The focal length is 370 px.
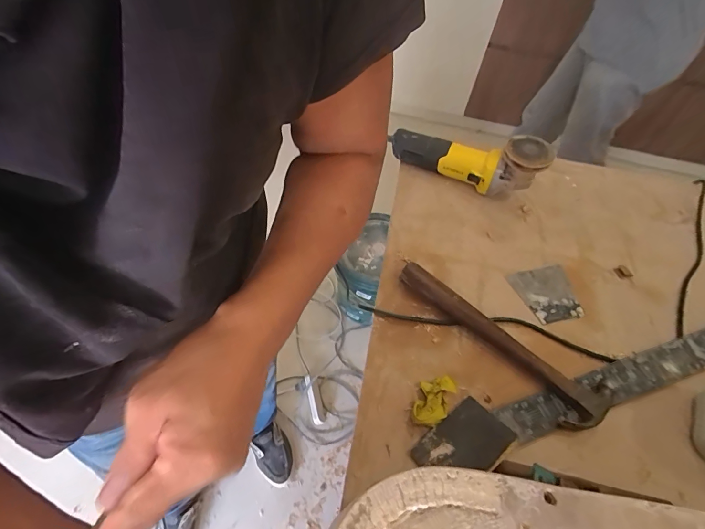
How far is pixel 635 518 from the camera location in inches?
8.18

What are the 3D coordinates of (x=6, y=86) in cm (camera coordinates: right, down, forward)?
(-11.4, -5.9, 12.2)

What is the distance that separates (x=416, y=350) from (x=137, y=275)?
0.403 meters

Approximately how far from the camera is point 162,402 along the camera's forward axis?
0.202 metres

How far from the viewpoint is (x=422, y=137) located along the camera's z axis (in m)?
0.724

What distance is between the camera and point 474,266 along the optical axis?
2.052ft

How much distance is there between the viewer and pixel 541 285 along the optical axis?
0.602m

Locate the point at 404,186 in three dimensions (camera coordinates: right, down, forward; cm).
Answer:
(9.7, -14.5, 68.7)

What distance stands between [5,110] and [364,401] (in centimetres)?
44.6

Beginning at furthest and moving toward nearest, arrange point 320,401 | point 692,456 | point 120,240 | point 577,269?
point 320,401, point 577,269, point 692,456, point 120,240

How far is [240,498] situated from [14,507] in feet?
2.951

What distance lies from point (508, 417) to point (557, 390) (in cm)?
7.8

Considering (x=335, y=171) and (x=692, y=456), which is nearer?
(x=335, y=171)

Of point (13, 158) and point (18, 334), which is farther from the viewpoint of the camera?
point (18, 334)

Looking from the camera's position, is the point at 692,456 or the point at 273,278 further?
the point at 692,456

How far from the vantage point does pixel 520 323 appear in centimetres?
55.3

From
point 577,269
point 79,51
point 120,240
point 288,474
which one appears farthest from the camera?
point 288,474

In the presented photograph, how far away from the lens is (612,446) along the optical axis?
476 millimetres

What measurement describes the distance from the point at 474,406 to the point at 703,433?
278 mm

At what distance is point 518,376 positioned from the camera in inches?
19.86

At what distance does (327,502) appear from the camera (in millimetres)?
1042

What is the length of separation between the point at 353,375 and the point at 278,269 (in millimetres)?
1059

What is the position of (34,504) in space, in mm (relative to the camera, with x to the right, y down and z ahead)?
(-243, 184, 282)
